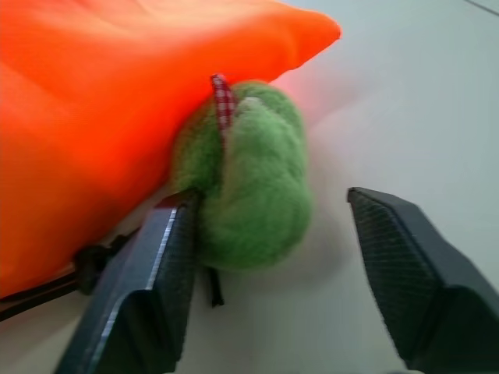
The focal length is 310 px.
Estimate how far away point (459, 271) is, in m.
0.06
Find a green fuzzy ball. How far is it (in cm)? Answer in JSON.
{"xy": [257, 202], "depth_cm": 7.9}
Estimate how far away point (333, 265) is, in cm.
9.6
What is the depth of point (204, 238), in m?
0.09
